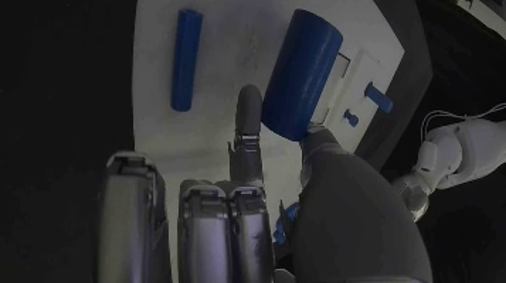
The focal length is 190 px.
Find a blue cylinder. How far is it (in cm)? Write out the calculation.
Pixel: (189, 27)
Edges: (180, 111), (191, 10)
Apparent span = sqrt((191 - 180)^2 + (111 - 10)^2) = 102 px
True span ≈ 5.1 cm
Distance from the camera = focal length * true span / apparent span = 190 * 5.1 / 102 = 9.5 cm
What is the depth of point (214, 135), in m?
0.160
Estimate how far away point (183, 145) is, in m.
0.146
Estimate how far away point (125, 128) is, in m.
0.111
